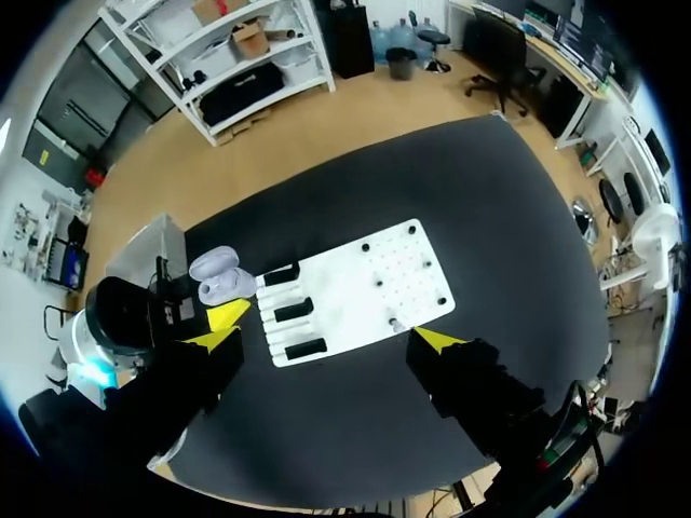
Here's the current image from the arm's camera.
I'd like to know the width of the white board at (373, 275).
A) 62 cm
B) 31 cm
C) 16 cm
D) 123 cm
C)
Distance between the case at (221, 275) and the white board at (373, 275) please
A) 15 cm
B) 23 cm
C) 36 cm
B)
What's the depth to the white board at (373, 275)?
A) 64 cm
B) 119 cm
C) 34 cm
D) 19 cm
C)
